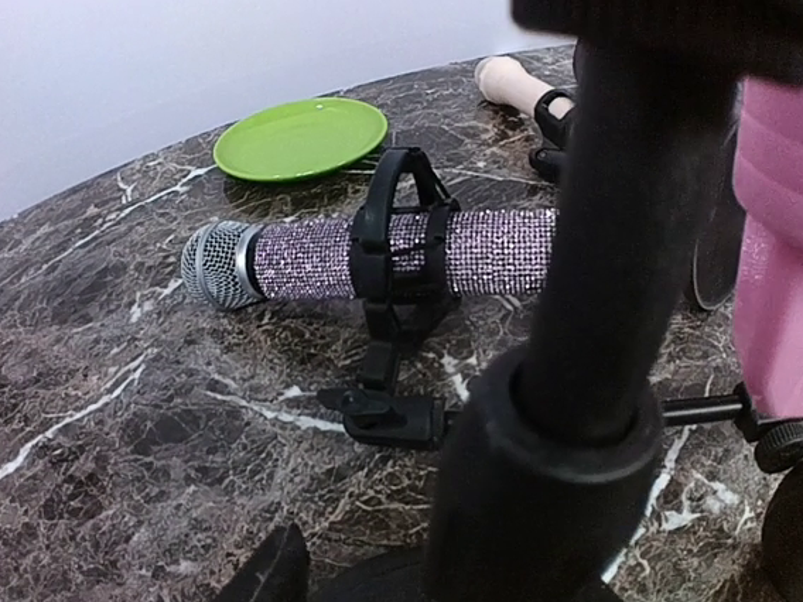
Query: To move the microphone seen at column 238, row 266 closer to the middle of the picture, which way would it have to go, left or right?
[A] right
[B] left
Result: A
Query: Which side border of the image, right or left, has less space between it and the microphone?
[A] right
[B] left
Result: B
